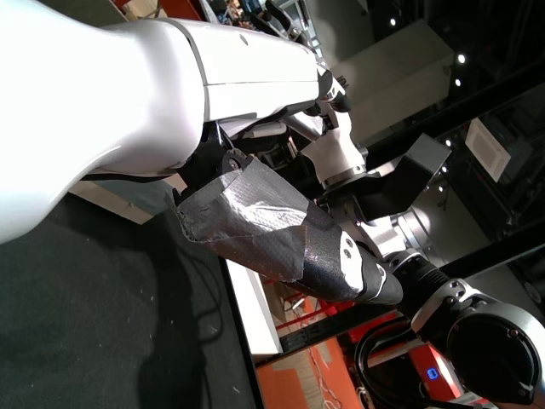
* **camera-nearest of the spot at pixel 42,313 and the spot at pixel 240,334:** The spot at pixel 42,313.
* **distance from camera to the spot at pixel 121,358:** 11 inches.
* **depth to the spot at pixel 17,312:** 9 inches.
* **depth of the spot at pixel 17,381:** 8 inches.
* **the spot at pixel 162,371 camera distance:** 13 inches.
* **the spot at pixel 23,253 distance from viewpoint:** 10 inches.
